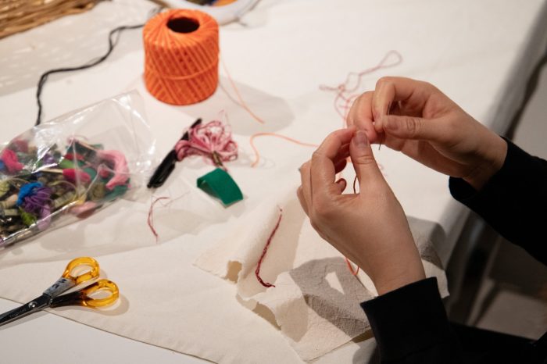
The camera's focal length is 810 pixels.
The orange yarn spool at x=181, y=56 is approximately 3.4 inches in width.
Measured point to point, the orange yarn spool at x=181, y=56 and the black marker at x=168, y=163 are 4.9 inches apart.
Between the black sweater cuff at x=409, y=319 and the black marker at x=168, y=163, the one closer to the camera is the black sweater cuff.
